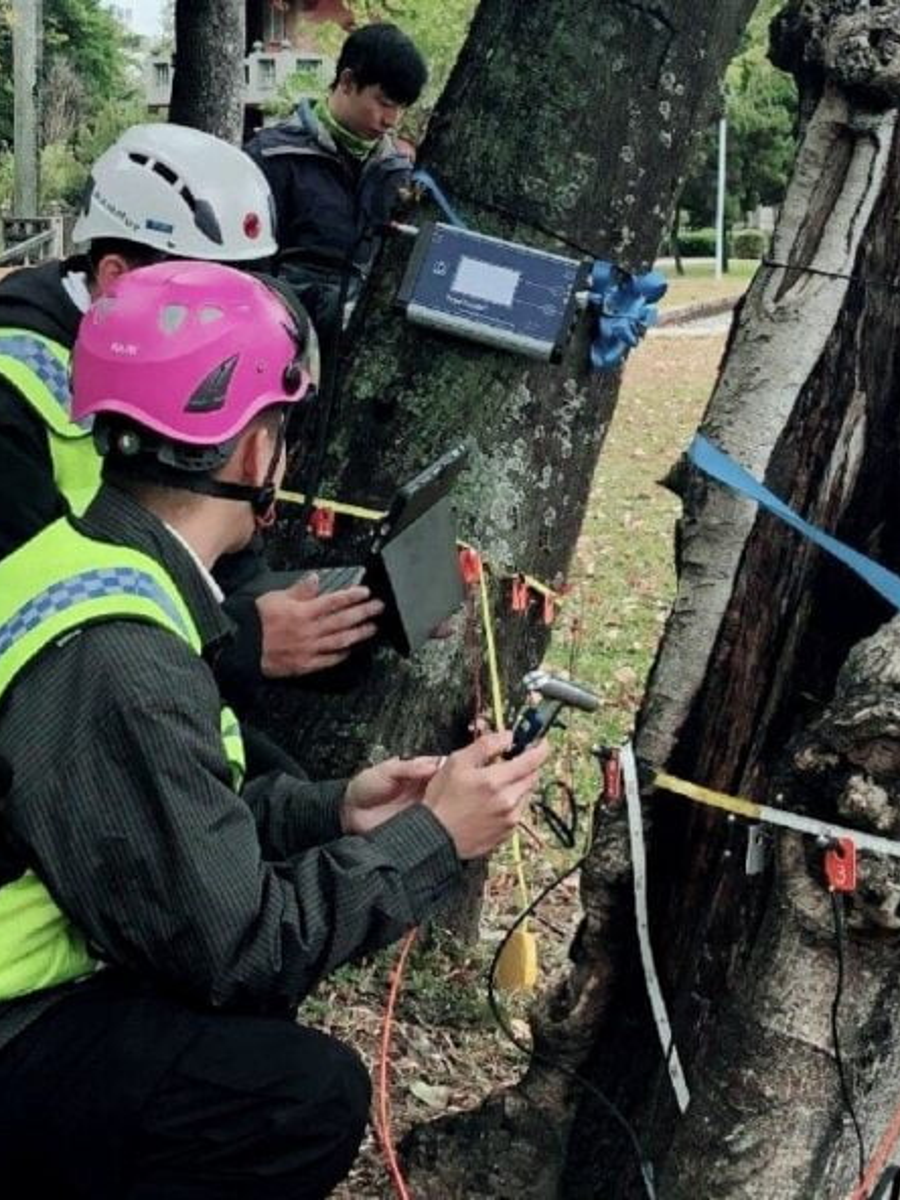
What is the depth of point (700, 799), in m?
3.285
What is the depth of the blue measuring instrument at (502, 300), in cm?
421.5
